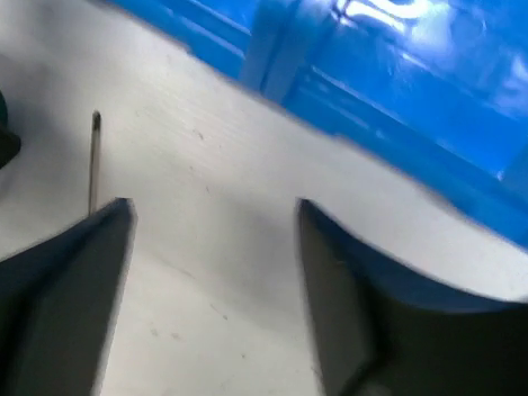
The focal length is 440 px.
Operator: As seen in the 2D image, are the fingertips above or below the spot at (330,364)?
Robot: above
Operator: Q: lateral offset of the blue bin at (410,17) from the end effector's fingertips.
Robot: 10.1 centimeters right
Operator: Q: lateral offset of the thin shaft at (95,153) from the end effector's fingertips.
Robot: 8.7 centimeters left
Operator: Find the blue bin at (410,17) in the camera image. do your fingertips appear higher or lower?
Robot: lower
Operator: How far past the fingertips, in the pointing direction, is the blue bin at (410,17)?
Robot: 12.8 centimeters
